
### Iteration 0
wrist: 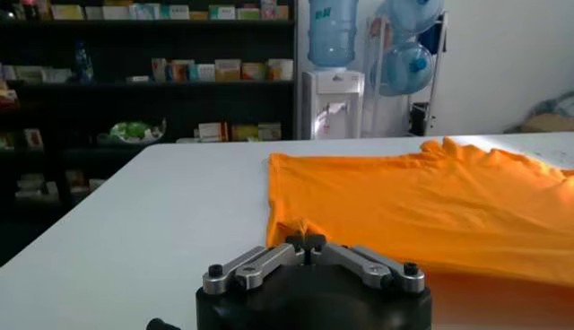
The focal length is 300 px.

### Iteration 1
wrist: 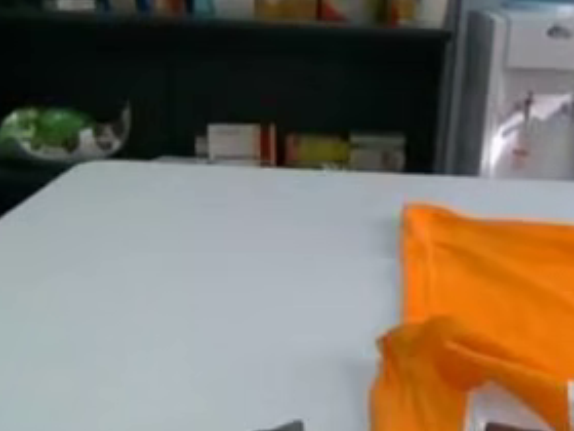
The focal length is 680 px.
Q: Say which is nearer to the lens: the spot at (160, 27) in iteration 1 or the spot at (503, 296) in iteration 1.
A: the spot at (503, 296) in iteration 1
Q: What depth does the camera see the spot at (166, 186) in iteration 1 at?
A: 582mm
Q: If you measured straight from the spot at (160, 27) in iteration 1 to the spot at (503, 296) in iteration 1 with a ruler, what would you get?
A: 1603mm
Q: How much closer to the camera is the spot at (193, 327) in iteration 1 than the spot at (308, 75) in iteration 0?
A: 1228mm
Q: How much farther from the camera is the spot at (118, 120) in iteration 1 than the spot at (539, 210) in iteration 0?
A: 1495mm
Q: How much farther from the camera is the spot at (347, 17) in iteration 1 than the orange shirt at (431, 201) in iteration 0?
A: 1258mm
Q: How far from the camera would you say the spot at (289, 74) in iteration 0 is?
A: 1642mm
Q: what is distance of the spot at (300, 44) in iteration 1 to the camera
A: 1805mm
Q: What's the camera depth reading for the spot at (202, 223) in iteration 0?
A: 392mm
